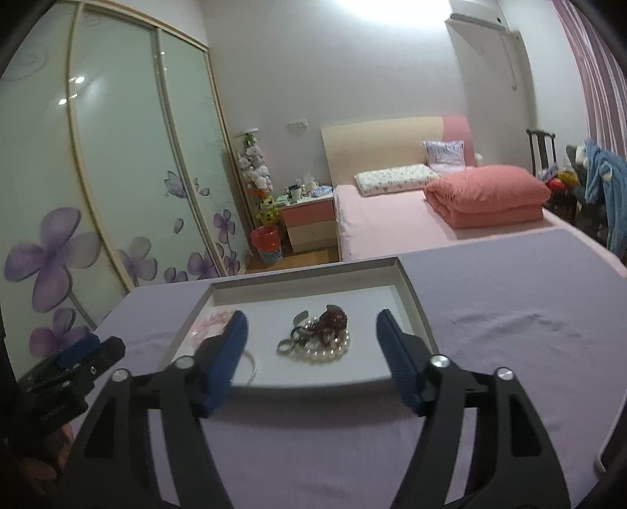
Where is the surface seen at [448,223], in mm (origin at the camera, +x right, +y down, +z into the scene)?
(700, -165, 1103)

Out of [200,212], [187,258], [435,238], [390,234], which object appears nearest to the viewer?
[435,238]

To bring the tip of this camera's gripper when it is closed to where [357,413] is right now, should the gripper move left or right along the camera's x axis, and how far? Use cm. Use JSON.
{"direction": "right", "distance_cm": 4.0}

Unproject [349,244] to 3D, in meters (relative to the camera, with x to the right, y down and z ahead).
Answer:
(0.172, -0.051, 1.138)

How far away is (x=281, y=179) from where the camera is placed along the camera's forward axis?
216.1 centimetres

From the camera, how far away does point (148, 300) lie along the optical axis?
459mm

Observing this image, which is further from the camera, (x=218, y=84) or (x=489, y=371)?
(x=218, y=84)

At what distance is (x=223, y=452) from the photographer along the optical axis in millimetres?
161

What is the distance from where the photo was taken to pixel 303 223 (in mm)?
2004

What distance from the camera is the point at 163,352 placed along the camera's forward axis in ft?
0.99

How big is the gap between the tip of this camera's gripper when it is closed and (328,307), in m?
0.18

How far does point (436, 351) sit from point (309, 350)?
0.14 metres

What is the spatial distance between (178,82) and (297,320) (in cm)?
186.4

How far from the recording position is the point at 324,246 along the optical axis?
208.5cm

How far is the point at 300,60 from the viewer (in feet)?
5.35

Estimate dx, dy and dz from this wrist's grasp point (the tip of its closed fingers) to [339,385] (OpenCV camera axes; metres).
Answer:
(0.021, 0.076, 0.057)

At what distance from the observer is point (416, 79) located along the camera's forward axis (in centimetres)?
161.3

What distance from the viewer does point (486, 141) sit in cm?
176.7

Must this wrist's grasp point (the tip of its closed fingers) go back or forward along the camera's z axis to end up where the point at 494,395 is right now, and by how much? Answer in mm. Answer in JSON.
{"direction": "back", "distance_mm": 78}

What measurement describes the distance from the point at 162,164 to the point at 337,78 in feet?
5.26

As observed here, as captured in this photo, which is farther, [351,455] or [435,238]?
[435,238]

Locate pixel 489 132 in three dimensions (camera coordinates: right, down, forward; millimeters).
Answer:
(1792, -1248, 1718)

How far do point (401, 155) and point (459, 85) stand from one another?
1037 millimetres

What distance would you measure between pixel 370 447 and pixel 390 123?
7.222ft

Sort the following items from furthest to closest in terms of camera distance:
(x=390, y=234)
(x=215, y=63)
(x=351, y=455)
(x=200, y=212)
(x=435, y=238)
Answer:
(x=215, y=63), (x=200, y=212), (x=390, y=234), (x=435, y=238), (x=351, y=455)

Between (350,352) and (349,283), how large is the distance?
126 millimetres

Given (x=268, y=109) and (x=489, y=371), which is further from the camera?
(x=268, y=109)
